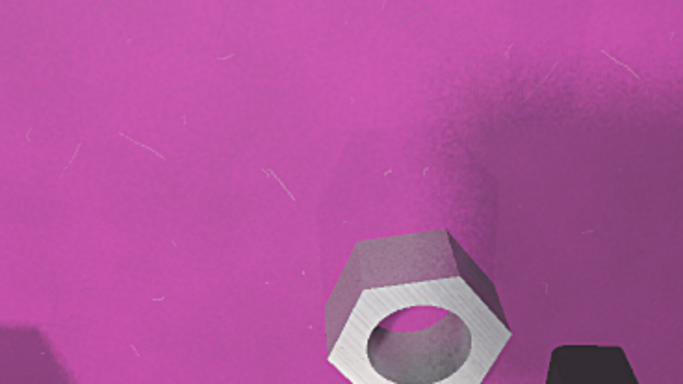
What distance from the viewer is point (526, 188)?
0.138 m

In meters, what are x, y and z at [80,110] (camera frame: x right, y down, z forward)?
(-0.039, -0.012, 0.127)

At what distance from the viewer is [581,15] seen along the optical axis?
124 mm

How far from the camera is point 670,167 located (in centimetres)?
13.8

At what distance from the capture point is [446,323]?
0.489 ft

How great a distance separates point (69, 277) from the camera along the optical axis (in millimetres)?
142

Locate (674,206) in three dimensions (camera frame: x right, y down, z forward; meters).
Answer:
(0.055, 0.002, 0.142)

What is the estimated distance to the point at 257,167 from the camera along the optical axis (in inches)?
5.25

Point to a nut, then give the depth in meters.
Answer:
(429,351), 0.147 meters

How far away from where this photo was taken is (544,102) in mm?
131

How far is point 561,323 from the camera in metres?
0.153

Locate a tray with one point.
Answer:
(286, 101)
